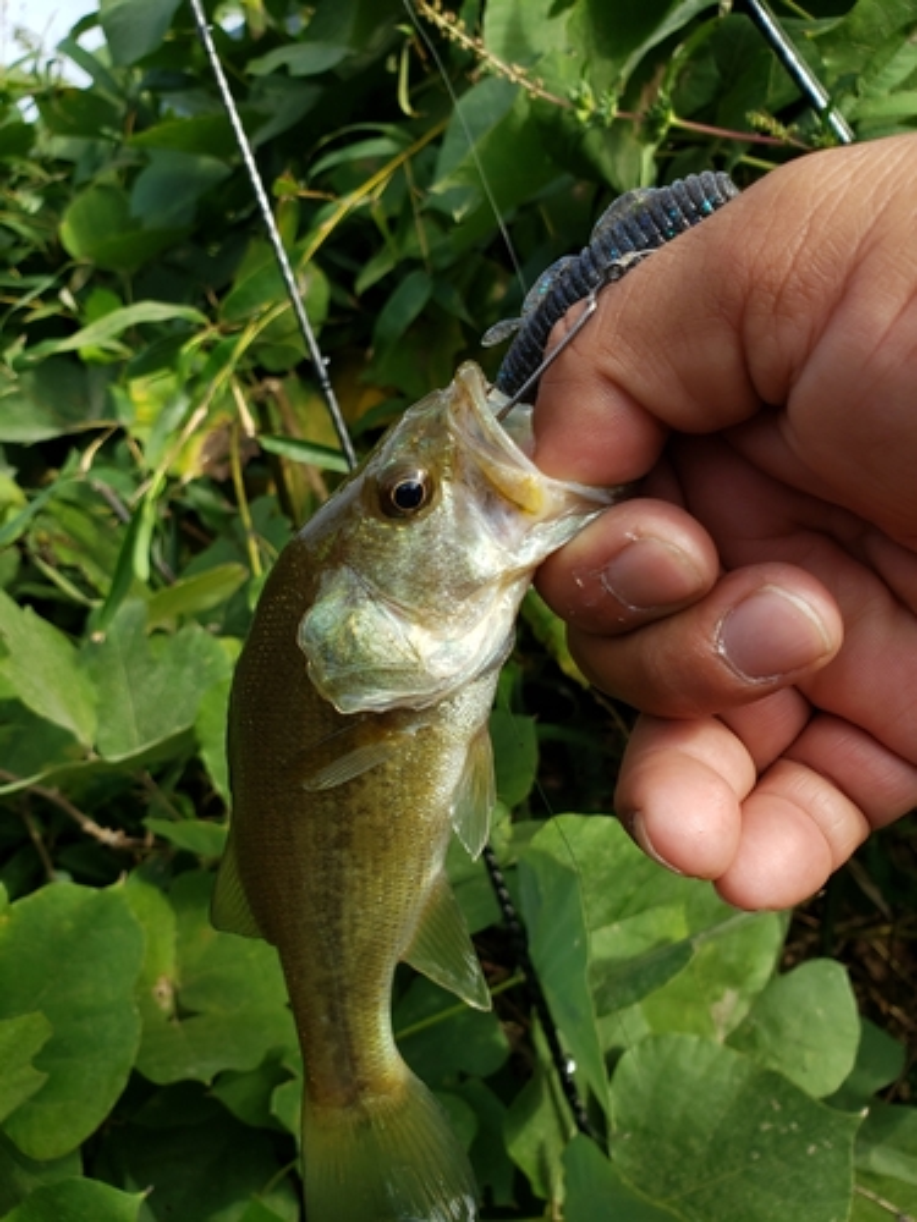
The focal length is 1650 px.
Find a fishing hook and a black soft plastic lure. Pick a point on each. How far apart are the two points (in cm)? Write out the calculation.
Fishing hook: at (553, 355), depth ≈ 22.4 cm
Black soft plastic lure: at (605, 262), depth ≈ 22.4 cm
Offset in the image plane ≈ 1.4 cm
Depth offset = 22.4 - 22.4 = 0.0 cm
Total distance = sqrt(offset in the image plane^2 + depth offset^2) = sqrt(1.4^2 + 0.0^2) = 1.4 cm
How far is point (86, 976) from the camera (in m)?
0.287
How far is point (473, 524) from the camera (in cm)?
22.8
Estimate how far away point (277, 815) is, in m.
0.248
